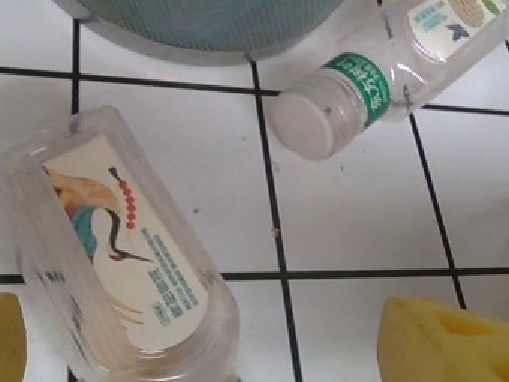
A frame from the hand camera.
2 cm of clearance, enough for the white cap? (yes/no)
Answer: No.
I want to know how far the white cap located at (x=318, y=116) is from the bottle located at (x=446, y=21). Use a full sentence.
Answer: The distance from the white cap located at (x=318, y=116) to the bottle located at (x=446, y=21) is 9.7 cm.
